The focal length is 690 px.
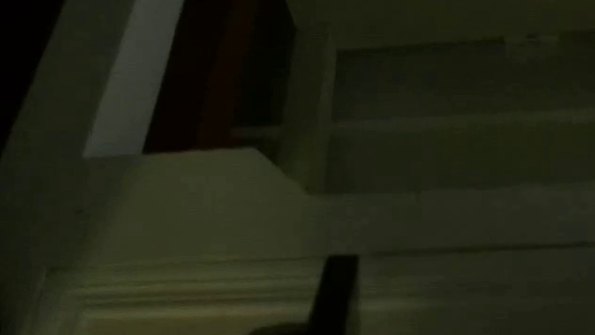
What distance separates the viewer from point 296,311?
17.6 cm

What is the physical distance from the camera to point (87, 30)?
25.2 cm

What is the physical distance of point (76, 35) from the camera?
252mm

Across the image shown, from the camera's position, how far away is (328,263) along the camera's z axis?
0.150 m
